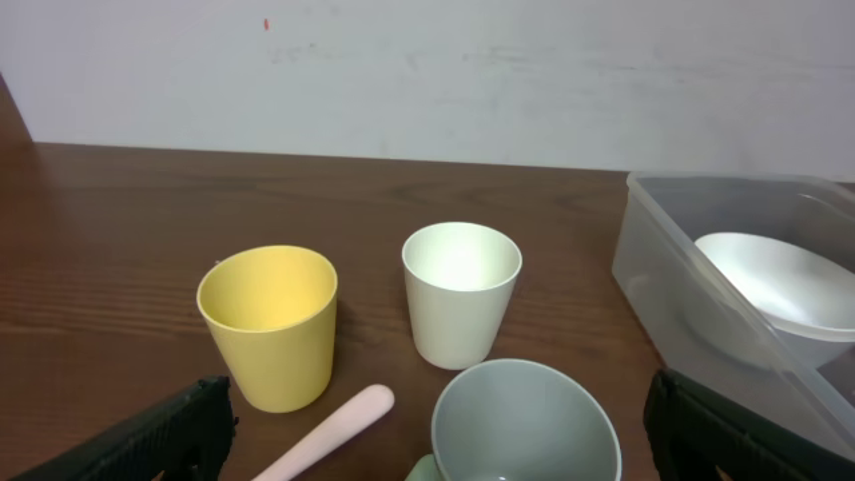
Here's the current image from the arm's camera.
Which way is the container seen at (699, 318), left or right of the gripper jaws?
right
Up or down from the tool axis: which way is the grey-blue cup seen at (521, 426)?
down
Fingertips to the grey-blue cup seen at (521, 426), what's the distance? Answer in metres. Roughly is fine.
0.15 metres
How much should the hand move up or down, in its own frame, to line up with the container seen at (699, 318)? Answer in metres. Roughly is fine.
down by 0.09 metres
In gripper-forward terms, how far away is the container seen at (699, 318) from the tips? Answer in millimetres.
151 millimetres
